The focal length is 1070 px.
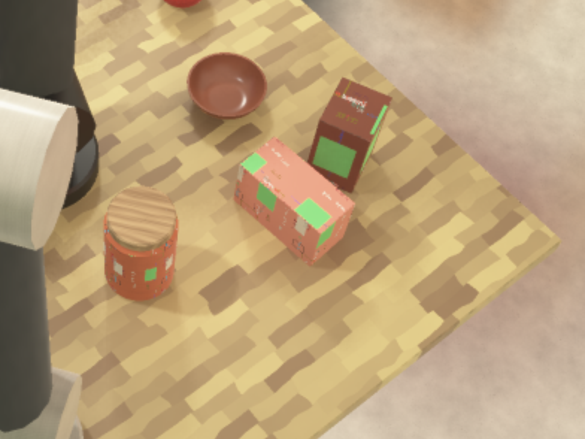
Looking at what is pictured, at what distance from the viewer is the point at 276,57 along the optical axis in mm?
1454

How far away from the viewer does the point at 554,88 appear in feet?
8.459

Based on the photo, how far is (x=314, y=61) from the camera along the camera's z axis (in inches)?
57.41

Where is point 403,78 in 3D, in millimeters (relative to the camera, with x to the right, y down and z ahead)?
(254, -325, 2535)

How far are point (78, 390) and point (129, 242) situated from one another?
17.4cm

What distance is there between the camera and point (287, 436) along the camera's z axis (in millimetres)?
1183

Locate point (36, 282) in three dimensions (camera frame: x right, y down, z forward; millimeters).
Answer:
(-192, 48, 793)

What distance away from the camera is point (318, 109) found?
4.653ft

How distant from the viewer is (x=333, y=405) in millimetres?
1210

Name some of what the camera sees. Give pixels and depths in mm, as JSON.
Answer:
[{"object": "box", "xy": [348, 133], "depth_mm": 1265}, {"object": "bowl", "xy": [226, 85], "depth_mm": 1413}, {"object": "jar", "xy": [141, 242], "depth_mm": 1130}]

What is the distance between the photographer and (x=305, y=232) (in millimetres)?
1251

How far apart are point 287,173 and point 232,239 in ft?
0.356

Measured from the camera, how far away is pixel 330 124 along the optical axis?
1.266 meters

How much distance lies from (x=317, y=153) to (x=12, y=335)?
58.2 cm
